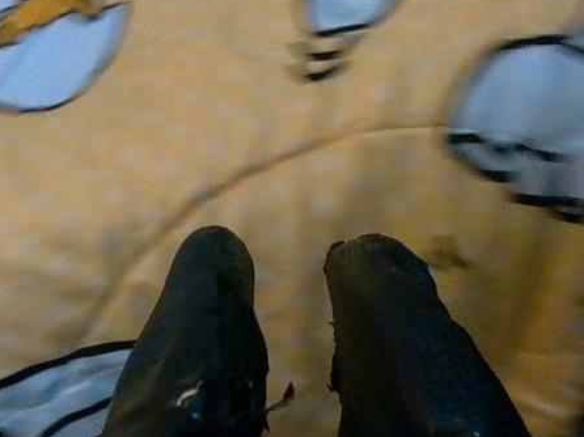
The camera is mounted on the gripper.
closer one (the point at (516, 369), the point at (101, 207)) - the point at (101, 207)
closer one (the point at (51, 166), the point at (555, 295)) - the point at (51, 166)
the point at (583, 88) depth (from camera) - 30.9 cm
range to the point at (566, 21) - 31.1 cm
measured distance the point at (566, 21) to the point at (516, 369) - 24.6 cm
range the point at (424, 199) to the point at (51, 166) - 21.7 cm
